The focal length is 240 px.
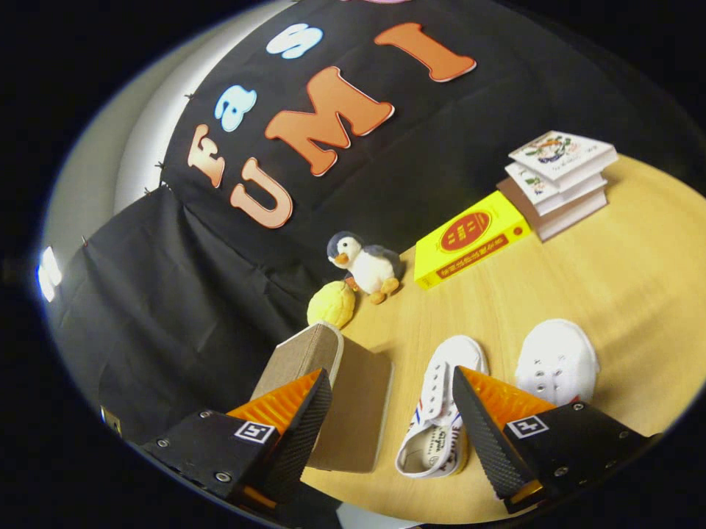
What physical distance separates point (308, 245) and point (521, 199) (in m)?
0.843

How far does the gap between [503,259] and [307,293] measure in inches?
39.77

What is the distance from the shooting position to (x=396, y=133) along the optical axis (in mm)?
603

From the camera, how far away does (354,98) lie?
21.95 inches

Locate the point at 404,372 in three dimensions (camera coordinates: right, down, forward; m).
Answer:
(0.080, 0.206, 0.359)

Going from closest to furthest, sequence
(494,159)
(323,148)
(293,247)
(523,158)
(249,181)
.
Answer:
(523,158) < (494,159) < (323,148) < (249,181) < (293,247)

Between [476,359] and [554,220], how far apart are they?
0.957ft

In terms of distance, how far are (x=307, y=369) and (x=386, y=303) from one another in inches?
13.40

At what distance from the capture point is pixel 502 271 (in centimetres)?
36.3

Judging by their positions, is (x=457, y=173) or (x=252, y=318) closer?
(x=457, y=173)

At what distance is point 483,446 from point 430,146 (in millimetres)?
738

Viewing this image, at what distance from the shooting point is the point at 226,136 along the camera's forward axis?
2.595 feet

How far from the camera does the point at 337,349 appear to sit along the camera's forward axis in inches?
13.68

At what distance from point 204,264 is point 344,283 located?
88.1cm

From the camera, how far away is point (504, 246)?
396 millimetres

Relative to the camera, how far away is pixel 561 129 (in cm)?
37.2

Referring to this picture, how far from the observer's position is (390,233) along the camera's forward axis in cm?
84.7

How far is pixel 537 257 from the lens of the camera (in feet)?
1.028

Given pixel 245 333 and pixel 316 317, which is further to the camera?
pixel 245 333

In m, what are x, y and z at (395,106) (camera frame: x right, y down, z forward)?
(0.097, -0.521, 0.543)

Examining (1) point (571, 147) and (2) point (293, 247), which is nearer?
(1) point (571, 147)

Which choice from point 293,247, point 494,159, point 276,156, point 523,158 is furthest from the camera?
point 293,247

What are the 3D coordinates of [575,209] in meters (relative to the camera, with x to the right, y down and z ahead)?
(0.361, -0.113, 0.262)
